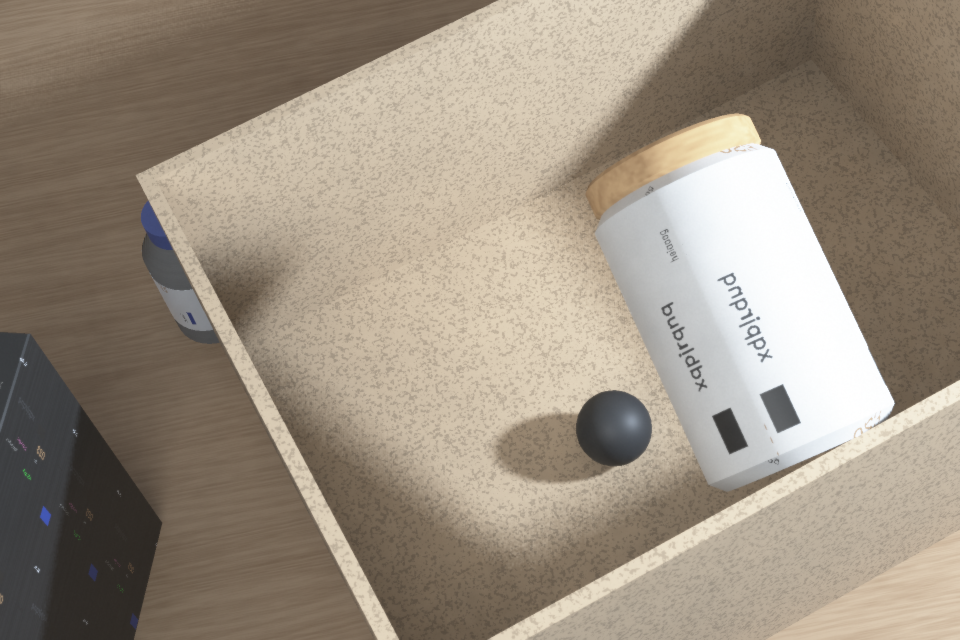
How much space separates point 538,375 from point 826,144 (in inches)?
8.81

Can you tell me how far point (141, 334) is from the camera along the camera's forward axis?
3.103 feet

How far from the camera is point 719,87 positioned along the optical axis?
96.3cm

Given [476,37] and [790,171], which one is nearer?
[476,37]

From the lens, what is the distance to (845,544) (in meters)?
0.756

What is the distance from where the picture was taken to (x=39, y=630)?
0.733 meters

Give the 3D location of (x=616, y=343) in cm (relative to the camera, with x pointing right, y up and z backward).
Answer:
(7.6, -1.3, -90.4)

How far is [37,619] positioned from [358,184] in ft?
0.921

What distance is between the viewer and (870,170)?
943 millimetres

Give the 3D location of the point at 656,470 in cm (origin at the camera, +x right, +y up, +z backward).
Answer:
(9.3, -7.9, -86.2)

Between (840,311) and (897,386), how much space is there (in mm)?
197

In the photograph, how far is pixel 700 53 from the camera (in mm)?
927

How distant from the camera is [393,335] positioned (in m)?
0.923

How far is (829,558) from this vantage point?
761mm

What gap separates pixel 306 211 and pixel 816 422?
12.48 inches

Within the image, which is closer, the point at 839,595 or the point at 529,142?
the point at 839,595

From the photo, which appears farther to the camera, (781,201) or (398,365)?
(398,365)

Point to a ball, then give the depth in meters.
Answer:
(614, 428), 0.836 meters
